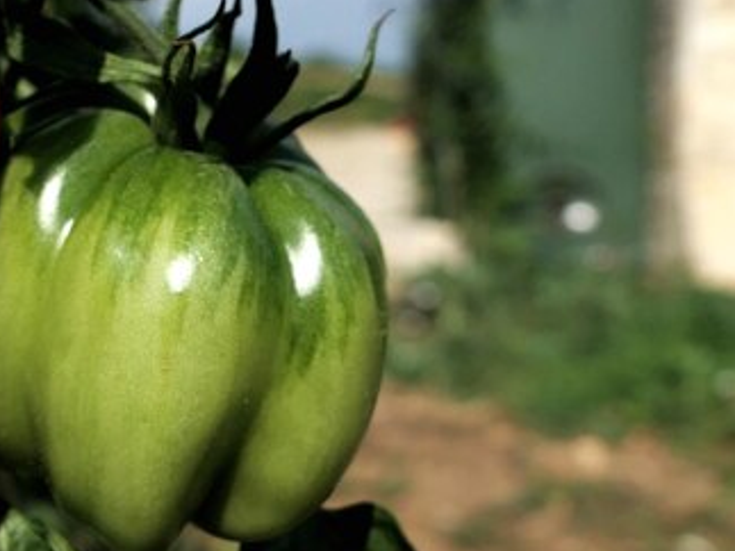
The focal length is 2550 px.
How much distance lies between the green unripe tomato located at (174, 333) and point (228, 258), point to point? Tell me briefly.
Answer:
Around 0.016 meters.
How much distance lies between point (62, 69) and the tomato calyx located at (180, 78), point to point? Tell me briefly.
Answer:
Around 0.025 meters.
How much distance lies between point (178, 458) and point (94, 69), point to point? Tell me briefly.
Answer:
Around 0.071 meters.
